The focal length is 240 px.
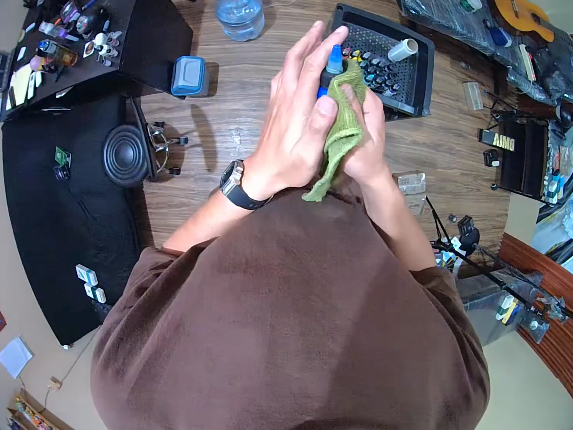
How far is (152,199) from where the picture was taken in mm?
1394

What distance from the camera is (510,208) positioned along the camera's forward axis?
1522 millimetres

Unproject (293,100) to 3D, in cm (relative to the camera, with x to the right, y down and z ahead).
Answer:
(0.6, -10.3, 19.6)

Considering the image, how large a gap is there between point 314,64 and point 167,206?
1.466 metres

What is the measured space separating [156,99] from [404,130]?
1624 millimetres

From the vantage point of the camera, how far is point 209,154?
1.325 metres

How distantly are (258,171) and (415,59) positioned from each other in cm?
76.2

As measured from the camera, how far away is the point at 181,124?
4.101ft

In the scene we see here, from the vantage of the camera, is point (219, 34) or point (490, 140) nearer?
point (219, 34)

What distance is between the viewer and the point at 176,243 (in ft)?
1.009

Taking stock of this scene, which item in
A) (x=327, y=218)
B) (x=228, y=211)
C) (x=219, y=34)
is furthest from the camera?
(x=219, y=34)

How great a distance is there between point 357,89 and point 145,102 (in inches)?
59.61

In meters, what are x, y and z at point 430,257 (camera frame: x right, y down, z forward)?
(0.233, 0.070, 0.333)

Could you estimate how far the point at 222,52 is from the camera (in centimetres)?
116.8

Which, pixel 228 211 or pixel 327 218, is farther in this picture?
pixel 327 218

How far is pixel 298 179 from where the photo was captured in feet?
0.748

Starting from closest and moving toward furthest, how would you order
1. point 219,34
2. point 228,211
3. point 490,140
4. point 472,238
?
1. point 228,211
2. point 219,34
3. point 490,140
4. point 472,238

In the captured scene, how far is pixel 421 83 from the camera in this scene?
59.0 cm

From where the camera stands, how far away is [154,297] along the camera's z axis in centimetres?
18.3

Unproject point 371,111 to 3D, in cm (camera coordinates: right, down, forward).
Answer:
(8.0, -9.7, 19.9)

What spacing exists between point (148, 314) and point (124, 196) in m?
1.225

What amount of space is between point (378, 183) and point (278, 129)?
4.88 inches

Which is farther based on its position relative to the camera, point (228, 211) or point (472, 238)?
point (472, 238)
